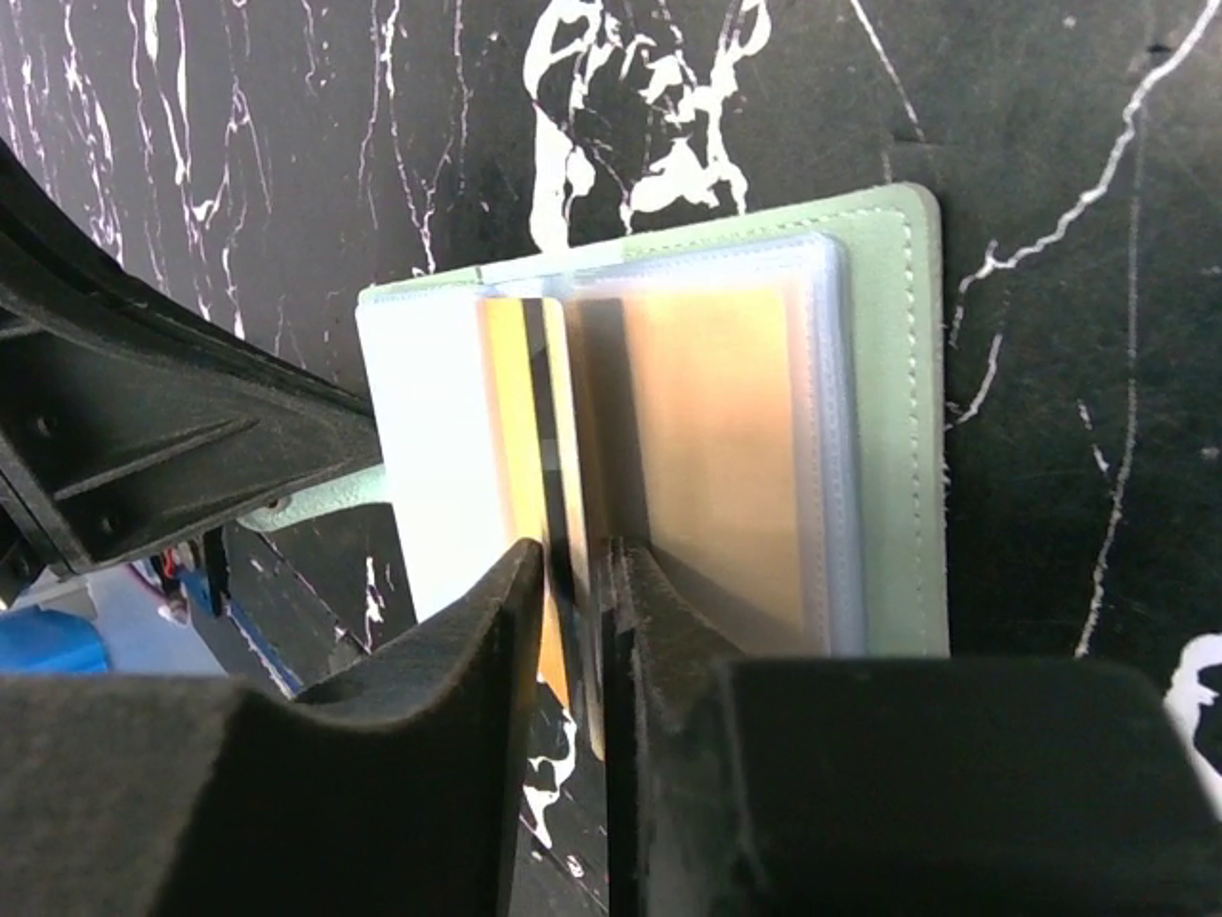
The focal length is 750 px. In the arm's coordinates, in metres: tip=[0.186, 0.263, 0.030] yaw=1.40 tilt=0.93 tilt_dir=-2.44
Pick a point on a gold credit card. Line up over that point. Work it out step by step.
Gold credit card: at (516, 421)
Going straight down, the gripper lands at: (590, 542)
Error right in the picture ≈ -0.025 m
Error up in the picture ≈ 0.019 m
Picture right, in the arm's axes = (cos(yaw), sin(yaw)) = (cos(1.40), sin(1.40)) = (0.170, 0.985)
Picture up, in the arm's axes = (-sin(yaw), cos(yaw)) = (-0.985, 0.170)
Move = error right · picture right + error up · picture up = -0.025 · (0.170, 0.985) + 0.019 · (-0.985, 0.170) = (-0.023, -0.021) m
Target = tip + move = (0.186, 0.263) + (-0.023, -0.021) = (0.163, 0.242) m
Length of the move = √((-0.023)² + (-0.021)²) = 0.031 m
Lined up before moving (within 0.02 m)? 0.031 ≥ 0.02, so no
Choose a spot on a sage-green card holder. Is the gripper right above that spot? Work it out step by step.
Sage-green card holder: at (888, 383)
Going straight down, the gripper lands at: (590, 542)
Error right in the picture ≈ 0.053 m
Error up in the picture ≈ 0.040 m
Picture right, in the arm's axes = (cos(yaw), sin(yaw)) = (cos(1.40), sin(1.40)) = (0.170, 0.985)
Picture up, in the arm's axes = (-sin(yaw), cos(yaw)) = (-0.985, 0.170)
Move = error right · picture right + error up · picture up = 0.053 · (0.170, 0.985) + 0.040 · (-0.985, 0.170) = (-0.030, 0.059) m
Target = tip + move = (0.186, 0.263) + (-0.030, 0.059) = (0.156, 0.322) m
Length of the move = √((-0.030)² + 0.059²) = 0.066 m
Lined up (within 0.02 m)? 0.066 ≥ 0.02, so no
